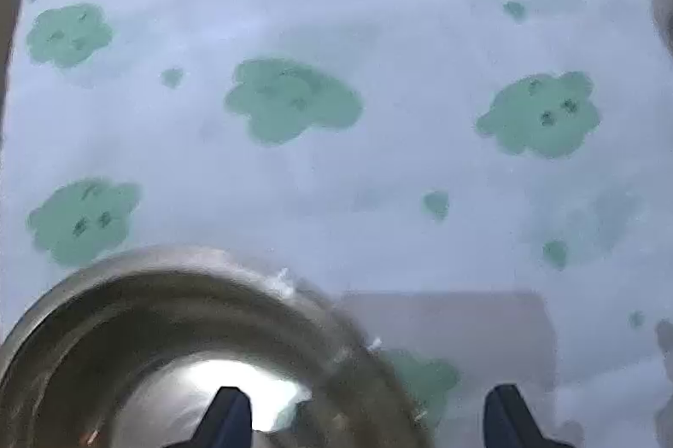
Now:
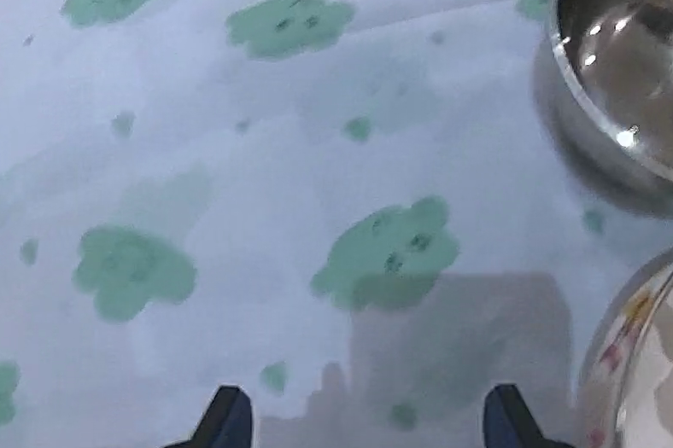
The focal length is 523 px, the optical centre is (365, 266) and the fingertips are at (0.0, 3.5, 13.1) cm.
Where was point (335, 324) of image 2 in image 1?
[496, 163]
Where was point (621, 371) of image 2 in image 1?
out of view
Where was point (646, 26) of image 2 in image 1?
out of view
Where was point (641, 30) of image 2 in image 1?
out of view
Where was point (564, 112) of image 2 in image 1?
out of view
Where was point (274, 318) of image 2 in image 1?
[437, 152]
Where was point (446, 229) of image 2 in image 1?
[590, 99]
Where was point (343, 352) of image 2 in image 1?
[502, 189]
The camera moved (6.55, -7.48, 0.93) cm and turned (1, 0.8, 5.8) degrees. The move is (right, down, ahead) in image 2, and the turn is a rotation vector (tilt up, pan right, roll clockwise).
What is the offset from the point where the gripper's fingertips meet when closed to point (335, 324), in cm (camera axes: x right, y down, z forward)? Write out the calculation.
In image 1: (496, 163)
Lens distortion: small
With the camera's turn undone = (496, 163) rotated by (-1, -0.8, -5.8) degrees = (477, 161)
Parallax in y = 161 - 324 = -163 px
Pixels from centre = 161 - 266 = -105 px
Depth = (focal length × move down - pixels from centre × move ahead) / parallax = (523 × (-7.48) - (-105) × 0.93) / (-163) = (-3912.04 - (-97.65)) / (-163) = -3814.39 / (-163) = 23.4 cm
Right of the camera = (x - centre x) × depth / focal length = (335 - 365) × 23.4 / 523 = -1.3 cm
Down from the camera = (y - centre y) × depth / focal length = (324 - 266) × 23.4 / 523 = 2.6 cm
Offset = (right, down, depth) - fingertips = (-1.3, 2.6, 23.4) - (0.0, 3.5, 13.1) = (-1.3, -0.9, 10.3) cm
Between the fingers? no
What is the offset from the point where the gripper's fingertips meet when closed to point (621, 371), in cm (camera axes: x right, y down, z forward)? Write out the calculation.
In image 1: out of view, so can't triangulate
Estimated depth ≈ 16.1 cm
Right of the camera ≈ 8.7 cm
Down from the camera ≈ 3.6 cm
Offset = (right, down, depth) - fingertips = (8.7, 3.6, 16.1) - (0.0, 3.5, 13.1) = (8.7, 0.1, 3.0) cm
Between the fingers? no
